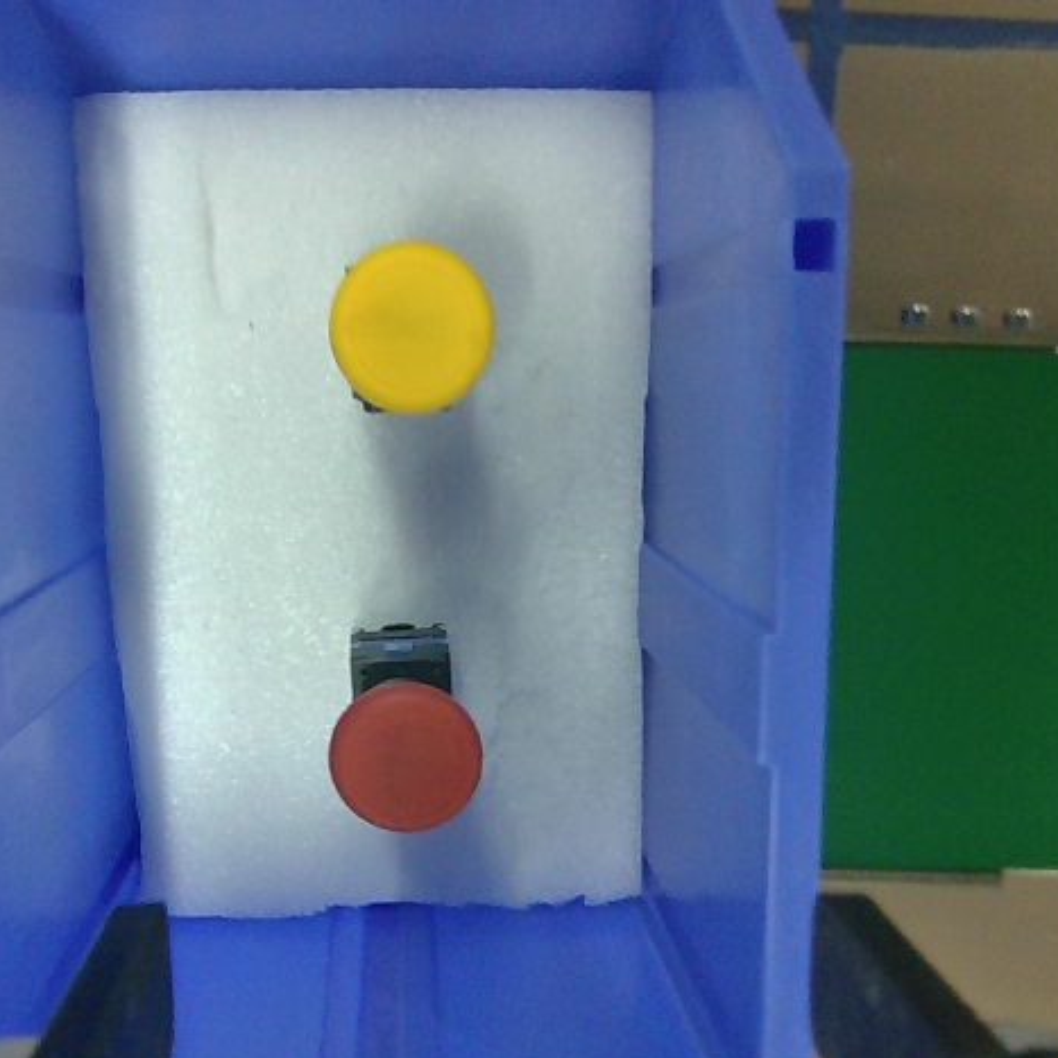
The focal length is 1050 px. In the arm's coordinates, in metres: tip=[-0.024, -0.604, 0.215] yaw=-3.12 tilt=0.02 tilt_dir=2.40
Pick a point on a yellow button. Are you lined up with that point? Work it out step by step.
Yellow button: at (411, 318)
Spot straight below the gripper: (448, 732)
Error right in the picture ≈ -0.007 m
Error up in the picture ≈ 0.100 m
Picture right, in the arm's axes = (cos(yaw), sin(yaw)) = (cos(-3.12), sin(-3.12)) = (-1.000, -0.022)
Picture up, in the arm's axes = (-sin(yaw), cos(yaw)) = (0.022, -1.000)
Move = error right × picture right + error up × picture up = -0.007 × (-1.000, -0.022) + 0.100 × (0.022, -1.000) = (0.009, -0.100) m
Goal = tip + move = (-0.024, -0.604) + (0.009, -0.100) = (-0.015, -0.704) m
Length of the move = √(0.009² + (-0.100)²) = 0.100 m
Lined up (within 0.02 m)? 0.100 ≥ 0.02, so no
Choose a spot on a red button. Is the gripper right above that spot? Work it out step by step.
Red button: at (406, 753)
Spot straight below the gripper: (448, 732)
Error right in the picture ≈ -0.011 m
Error up in the picture ≈ -0.005 m
Picture right, in the arm's axes = (cos(yaw), sin(yaw)) = (cos(-3.12), sin(-3.12)) = (-1.000, -0.022)
Picture up, in the arm's axes = (-sin(yaw), cos(yaw)) = (0.022, -1.000)
Move = error right × picture right + error up × picture up = -0.011 × (-1.000, -0.022) + (-0.005) × (0.022, -1.000) = (0.011, 0.005) m
Goal = tip + move = (-0.024, -0.604) + (0.011, 0.005) = (-0.013, -0.599) m
Length of the move = √(0.011² + 0.005²) = 0.012 m
Lined up (within 0.02 m)? 0.012 < 0.02, so yes
